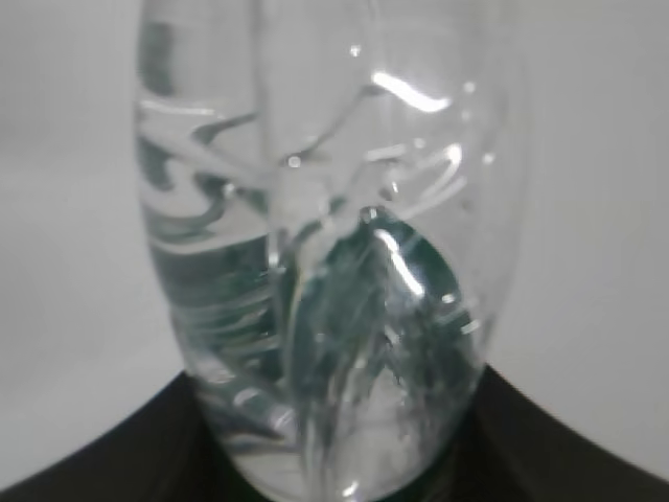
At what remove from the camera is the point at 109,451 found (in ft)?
0.228

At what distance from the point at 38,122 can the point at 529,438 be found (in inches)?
9.36

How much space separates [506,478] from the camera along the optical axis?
0.063 meters

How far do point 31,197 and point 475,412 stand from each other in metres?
0.220

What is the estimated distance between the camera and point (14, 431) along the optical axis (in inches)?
8.81

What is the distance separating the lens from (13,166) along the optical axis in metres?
0.219

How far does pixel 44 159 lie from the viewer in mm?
234

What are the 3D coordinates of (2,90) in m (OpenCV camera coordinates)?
(-0.137, -0.058, 0.212)

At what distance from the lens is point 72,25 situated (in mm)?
246

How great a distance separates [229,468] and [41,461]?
199mm

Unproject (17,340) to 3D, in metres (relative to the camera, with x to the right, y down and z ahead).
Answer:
(-0.138, 0.047, 0.224)

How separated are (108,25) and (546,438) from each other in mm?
282

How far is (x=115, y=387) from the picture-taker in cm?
28.7

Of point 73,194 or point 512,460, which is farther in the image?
point 73,194

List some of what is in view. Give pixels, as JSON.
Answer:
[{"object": "bottle", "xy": [324, 261]}]

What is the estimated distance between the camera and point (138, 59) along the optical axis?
29.3 centimetres
